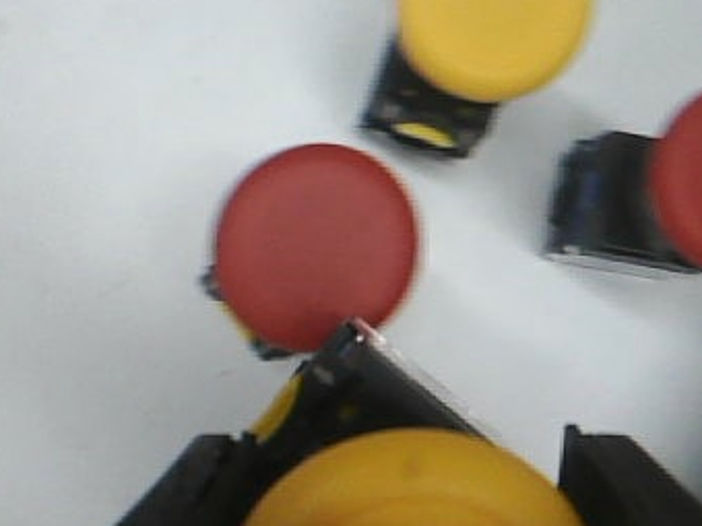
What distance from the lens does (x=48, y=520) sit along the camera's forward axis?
248 mm

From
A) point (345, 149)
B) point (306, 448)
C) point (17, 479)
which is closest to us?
point (306, 448)

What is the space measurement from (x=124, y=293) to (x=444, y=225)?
0.270 feet

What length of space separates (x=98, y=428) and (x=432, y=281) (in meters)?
0.090

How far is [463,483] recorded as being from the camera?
9.8 centimetres

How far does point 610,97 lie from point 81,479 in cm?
16.6

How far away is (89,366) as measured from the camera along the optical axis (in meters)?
0.251

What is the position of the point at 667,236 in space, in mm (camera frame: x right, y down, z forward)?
(61, -5, 192)

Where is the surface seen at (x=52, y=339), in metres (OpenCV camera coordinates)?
(-0.072, 0.019, 0.251)

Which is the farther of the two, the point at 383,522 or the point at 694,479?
the point at 694,479

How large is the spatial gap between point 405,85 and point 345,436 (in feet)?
0.349

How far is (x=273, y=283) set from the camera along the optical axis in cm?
18.0

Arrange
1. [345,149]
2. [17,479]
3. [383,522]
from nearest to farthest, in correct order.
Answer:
1. [383,522]
2. [345,149]
3. [17,479]

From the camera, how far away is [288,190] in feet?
0.595

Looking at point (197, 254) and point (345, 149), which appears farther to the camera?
point (197, 254)

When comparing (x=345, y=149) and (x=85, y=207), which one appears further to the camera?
(x=85, y=207)

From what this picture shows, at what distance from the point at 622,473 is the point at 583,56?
181mm

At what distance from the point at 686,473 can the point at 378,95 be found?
13.0 cm

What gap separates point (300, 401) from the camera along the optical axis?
137mm

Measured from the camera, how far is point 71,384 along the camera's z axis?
0.822ft

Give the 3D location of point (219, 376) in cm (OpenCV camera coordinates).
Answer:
(-3.3, 2.8, 25.4)

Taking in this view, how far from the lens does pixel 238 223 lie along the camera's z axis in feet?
0.592

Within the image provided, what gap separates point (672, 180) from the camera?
0.190 m
